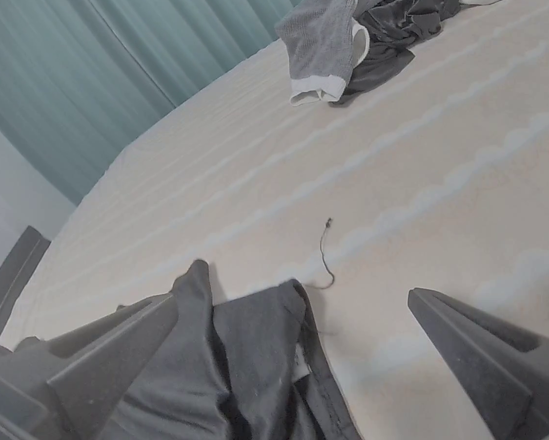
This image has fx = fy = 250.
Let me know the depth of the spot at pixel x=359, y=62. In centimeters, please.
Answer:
Approx. 26.0 cm.
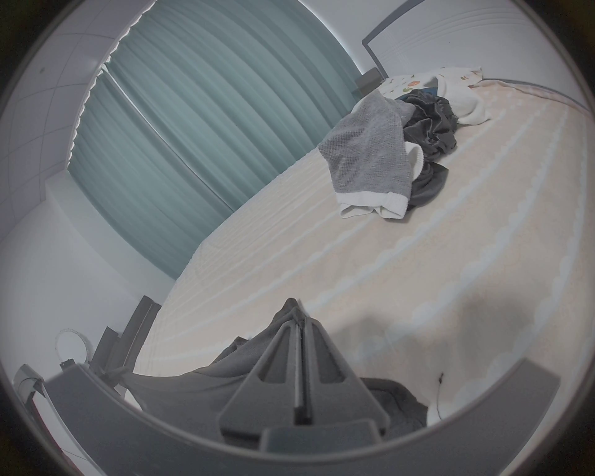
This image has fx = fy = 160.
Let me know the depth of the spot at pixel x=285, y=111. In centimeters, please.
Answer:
Approx. 110.8 cm.
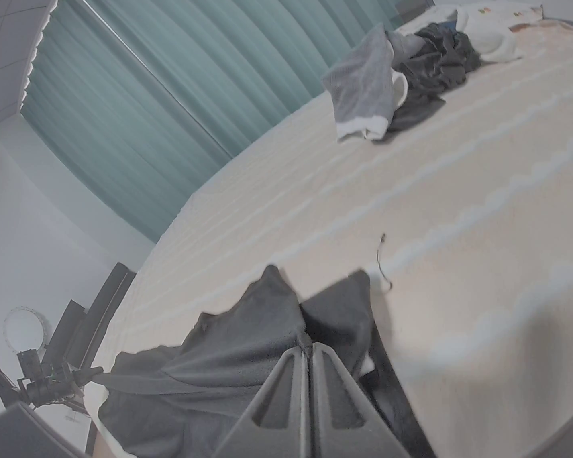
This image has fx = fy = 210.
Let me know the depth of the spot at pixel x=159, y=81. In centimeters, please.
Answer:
Approx. 123.1 cm.
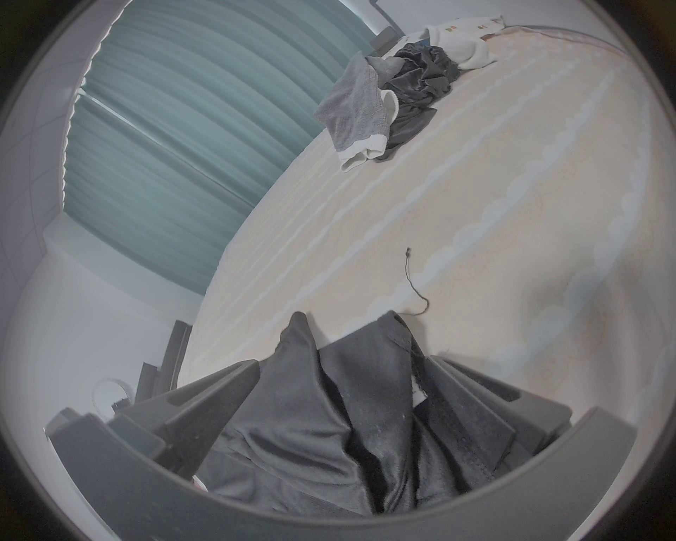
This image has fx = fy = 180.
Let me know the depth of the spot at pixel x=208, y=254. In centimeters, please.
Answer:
Approx. 172.5 cm.
